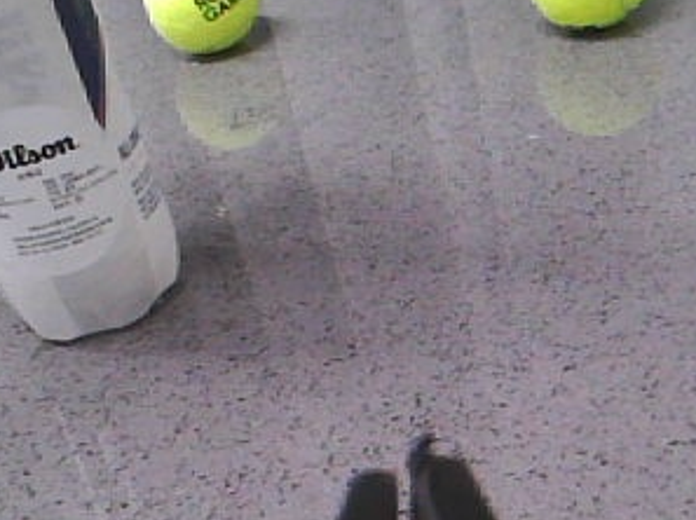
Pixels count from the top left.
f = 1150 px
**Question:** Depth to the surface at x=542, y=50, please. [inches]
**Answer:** 24.2 in

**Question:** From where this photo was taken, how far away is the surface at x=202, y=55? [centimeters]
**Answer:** 69.5 cm

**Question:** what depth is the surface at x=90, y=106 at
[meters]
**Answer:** 0.409 m

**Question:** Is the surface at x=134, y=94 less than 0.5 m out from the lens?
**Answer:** Nope

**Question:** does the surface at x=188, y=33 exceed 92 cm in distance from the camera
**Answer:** Nope

